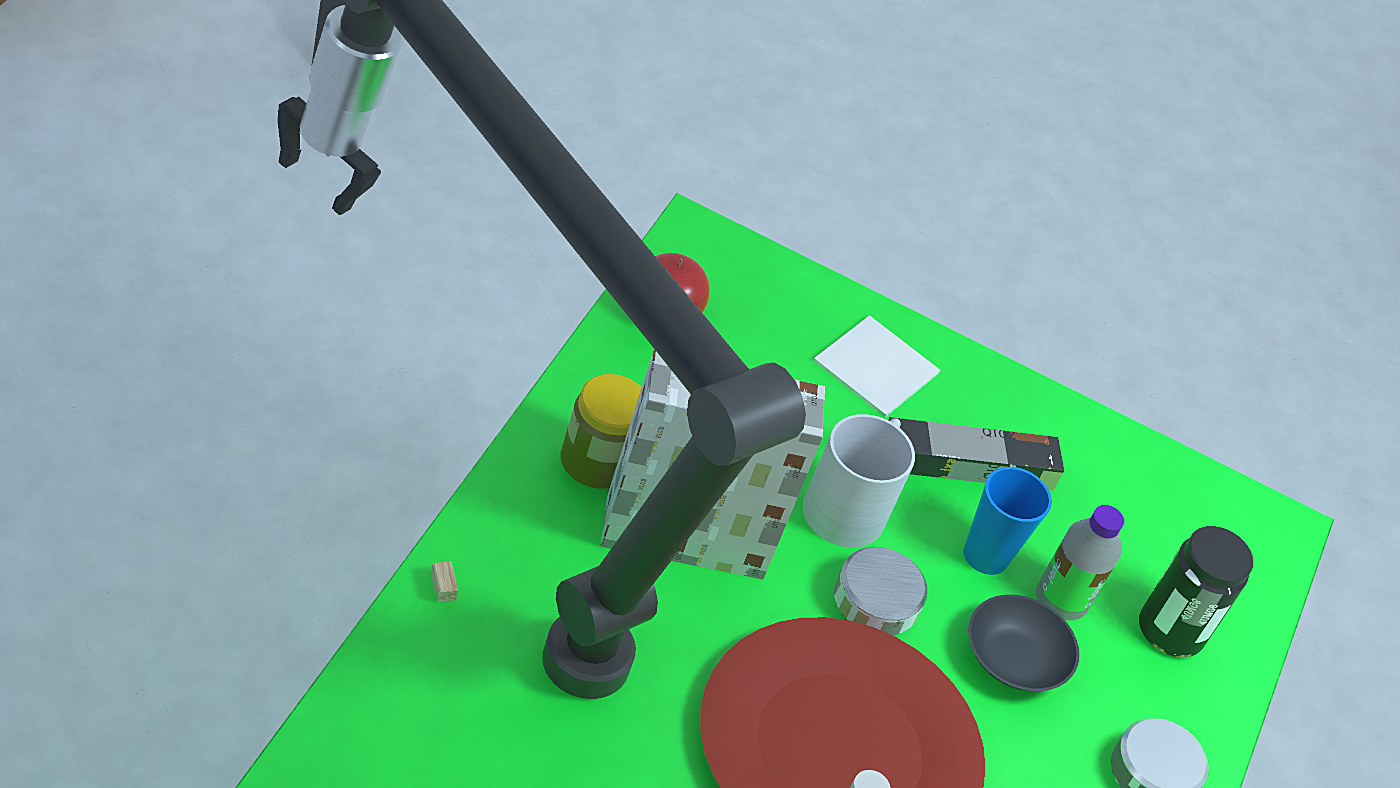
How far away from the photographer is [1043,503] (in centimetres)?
225.0

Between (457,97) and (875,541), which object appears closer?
(457,97)

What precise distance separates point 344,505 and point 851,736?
4.377ft

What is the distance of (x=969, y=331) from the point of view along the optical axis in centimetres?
380.2

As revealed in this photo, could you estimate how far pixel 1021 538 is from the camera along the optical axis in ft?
7.356

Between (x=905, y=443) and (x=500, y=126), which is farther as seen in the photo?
(x=905, y=443)

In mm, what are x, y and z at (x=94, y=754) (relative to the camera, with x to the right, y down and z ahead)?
(-761, 453, 2944)

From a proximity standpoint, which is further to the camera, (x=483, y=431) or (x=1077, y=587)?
(x=483, y=431)

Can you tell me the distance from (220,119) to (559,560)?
1771 mm

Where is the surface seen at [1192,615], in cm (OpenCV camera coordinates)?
(46.7, 21.0, 222.3)

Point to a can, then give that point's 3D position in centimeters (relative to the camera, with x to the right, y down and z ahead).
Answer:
[1158,756], at (42.1, 33.3, 215.0)

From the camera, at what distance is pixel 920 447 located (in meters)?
2.335

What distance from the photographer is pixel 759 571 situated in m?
2.215

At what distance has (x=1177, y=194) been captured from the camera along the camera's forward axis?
415.1 cm

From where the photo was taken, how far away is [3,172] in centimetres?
355.0

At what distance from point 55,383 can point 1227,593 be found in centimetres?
180.6

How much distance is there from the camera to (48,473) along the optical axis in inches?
126.30

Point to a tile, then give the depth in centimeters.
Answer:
[876,366], 243.7 centimeters

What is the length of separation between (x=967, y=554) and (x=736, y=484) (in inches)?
11.58
